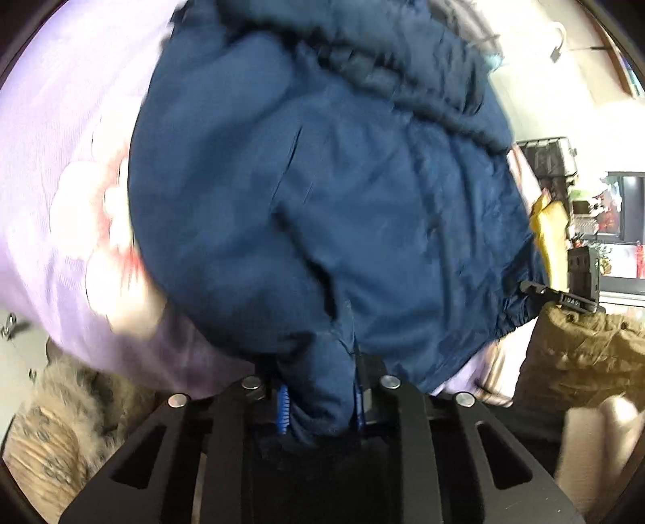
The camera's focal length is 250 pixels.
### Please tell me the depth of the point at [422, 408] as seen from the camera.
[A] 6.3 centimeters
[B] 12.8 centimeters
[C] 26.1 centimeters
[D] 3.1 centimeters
[A]

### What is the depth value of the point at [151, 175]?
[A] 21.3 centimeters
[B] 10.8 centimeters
[B]

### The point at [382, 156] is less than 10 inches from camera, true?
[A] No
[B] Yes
[B]

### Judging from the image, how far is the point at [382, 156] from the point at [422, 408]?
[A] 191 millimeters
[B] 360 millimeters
[A]

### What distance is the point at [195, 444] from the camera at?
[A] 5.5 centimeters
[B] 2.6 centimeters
[A]

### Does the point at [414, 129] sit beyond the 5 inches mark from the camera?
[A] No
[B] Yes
[B]

